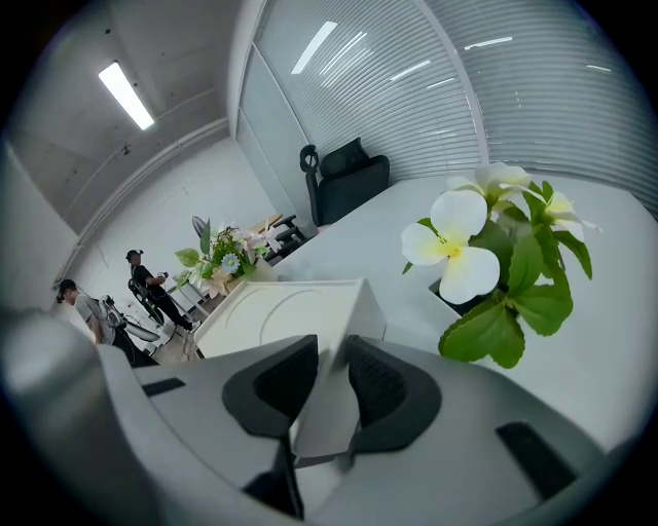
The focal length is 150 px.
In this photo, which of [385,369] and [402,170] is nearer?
[385,369]

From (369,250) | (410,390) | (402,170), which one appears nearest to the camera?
(410,390)

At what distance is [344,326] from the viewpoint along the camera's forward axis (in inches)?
4.60

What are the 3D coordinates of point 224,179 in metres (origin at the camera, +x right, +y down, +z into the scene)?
(-2.087, -1.586, 2.472)

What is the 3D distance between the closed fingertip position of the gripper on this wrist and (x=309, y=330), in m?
0.03

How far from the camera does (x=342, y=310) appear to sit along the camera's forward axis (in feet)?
0.45

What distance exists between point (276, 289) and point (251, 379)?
17.1 cm

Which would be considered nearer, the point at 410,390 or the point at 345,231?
the point at 410,390

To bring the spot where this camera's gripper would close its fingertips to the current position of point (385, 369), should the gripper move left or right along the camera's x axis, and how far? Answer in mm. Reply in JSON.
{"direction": "right", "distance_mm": 32}

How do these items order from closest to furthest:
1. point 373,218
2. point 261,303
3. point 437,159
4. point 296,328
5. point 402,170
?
point 296,328 → point 261,303 → point 373,218 → point 437,159 → point 402,170

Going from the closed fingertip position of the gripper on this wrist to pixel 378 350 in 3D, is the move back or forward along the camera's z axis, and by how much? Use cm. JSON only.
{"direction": "back", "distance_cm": 2.7}

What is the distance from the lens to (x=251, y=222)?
9.578 ft

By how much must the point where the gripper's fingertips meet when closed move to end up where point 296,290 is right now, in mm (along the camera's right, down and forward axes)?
(-37, -16, 82)

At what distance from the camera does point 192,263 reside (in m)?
0.25

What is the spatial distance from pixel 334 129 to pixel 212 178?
2.87m

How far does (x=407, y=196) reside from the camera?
498 millimetres

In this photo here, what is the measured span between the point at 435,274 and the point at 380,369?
7.25 inches

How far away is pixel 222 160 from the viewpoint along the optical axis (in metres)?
2.36

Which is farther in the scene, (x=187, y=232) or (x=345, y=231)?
(x=187, y=232)

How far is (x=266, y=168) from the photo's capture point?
6.935 feet

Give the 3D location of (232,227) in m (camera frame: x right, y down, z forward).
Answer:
(-0.207, -0.069, 0.290)

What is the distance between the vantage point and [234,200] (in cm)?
266.9

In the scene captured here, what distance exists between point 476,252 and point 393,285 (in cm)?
16.9

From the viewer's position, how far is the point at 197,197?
7.557 ft

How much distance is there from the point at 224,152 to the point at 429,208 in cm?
366.4

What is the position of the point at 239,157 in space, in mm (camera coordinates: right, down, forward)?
(-1850, -2055, 2495)

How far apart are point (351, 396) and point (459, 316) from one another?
0.11 meters
